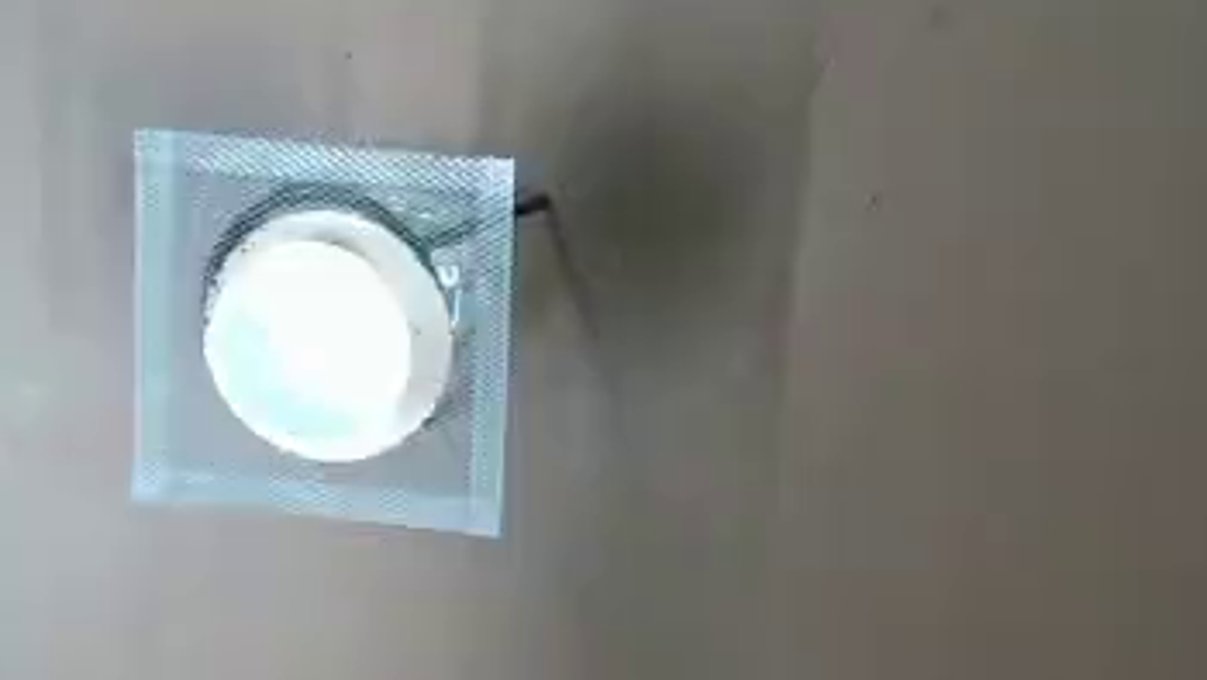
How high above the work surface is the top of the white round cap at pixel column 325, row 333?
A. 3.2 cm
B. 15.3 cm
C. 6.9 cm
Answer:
B. 15.3 cm
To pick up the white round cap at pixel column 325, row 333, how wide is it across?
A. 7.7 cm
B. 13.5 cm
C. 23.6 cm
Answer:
A. 7.7 cm
